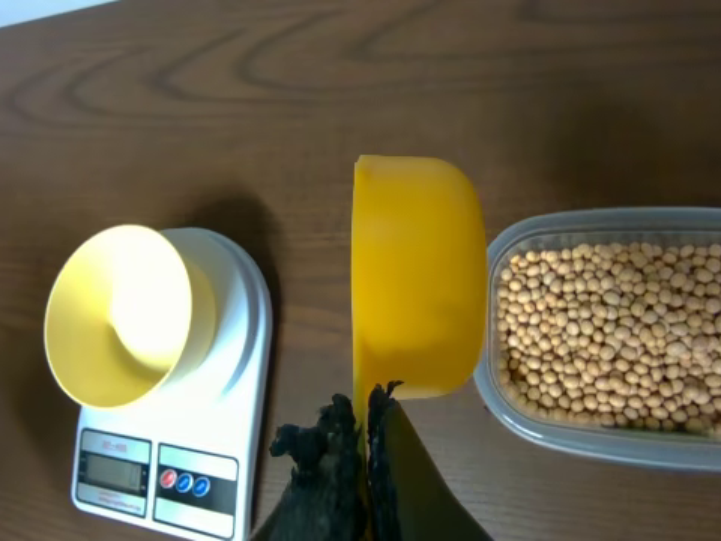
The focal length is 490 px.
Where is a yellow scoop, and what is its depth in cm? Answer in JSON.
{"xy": [418, 272], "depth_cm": 10.5}
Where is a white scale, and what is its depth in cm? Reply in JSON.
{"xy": [164, 468], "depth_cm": 35.0}
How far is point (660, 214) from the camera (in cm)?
24.1
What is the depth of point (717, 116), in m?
0.305
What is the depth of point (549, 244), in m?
0.267
